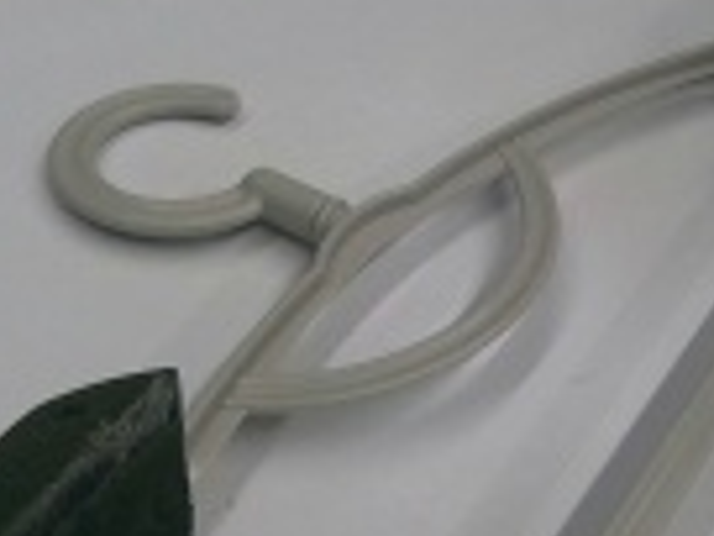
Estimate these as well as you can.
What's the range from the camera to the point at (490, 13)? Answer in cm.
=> 39.4
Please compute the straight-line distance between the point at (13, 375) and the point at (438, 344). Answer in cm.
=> 9.7
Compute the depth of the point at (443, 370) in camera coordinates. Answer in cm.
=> 27.7
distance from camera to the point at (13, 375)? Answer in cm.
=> 27.0
